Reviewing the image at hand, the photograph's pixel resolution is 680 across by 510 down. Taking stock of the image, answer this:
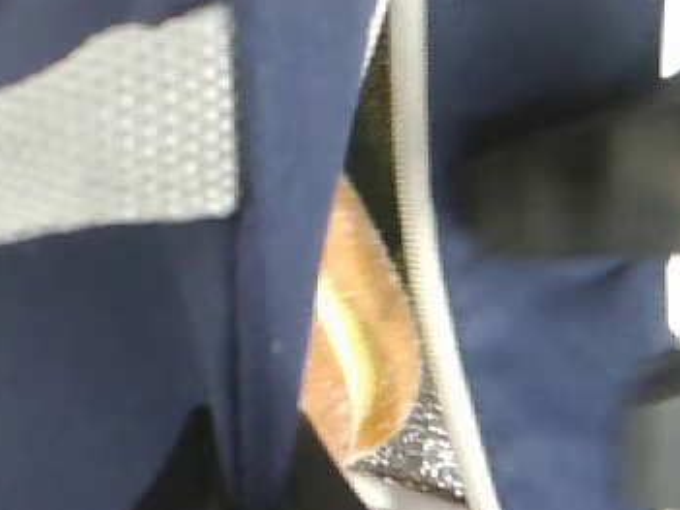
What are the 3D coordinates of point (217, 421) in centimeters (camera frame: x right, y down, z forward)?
(-1.3, 1.8, 10.3)

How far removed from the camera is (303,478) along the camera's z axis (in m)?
0.10

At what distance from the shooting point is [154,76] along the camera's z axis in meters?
0.10

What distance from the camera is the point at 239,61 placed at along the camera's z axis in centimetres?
9.6

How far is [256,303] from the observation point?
0.324 feet

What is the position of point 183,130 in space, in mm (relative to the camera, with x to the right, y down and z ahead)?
(-16, -13, 97)

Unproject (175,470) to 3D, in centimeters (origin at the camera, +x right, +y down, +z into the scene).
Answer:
(-1.7, 2.2, 9.7)

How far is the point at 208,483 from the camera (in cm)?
9.5

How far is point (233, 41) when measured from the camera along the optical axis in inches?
3.79

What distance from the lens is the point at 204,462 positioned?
0.328 ft

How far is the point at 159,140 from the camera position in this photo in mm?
97

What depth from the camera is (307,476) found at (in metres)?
0.10
